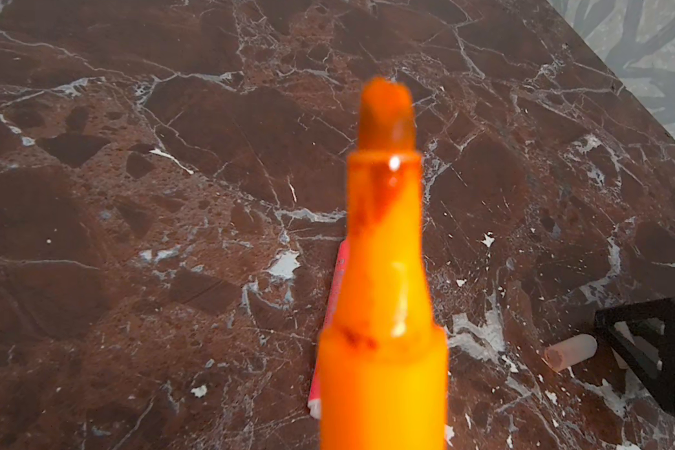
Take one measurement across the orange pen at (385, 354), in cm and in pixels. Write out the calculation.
Real span ≈ 1.5 cm
Opposite edges: (317, 354), (448, 354)
Span in pixels = 448 - 317 = 131 px
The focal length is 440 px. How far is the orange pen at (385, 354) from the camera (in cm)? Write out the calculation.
Depth = focal length × real span / span in pixels = 440 × 1.5 / 131 = 5.0 cm
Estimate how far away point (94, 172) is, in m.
0.24
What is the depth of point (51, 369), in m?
0.18
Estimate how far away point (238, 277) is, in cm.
23.8
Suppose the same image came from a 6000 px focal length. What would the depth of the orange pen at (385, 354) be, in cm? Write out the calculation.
Depth = focal length × real span / span in pixels = 6000 × 1.5 / 131 = 68.7 cm
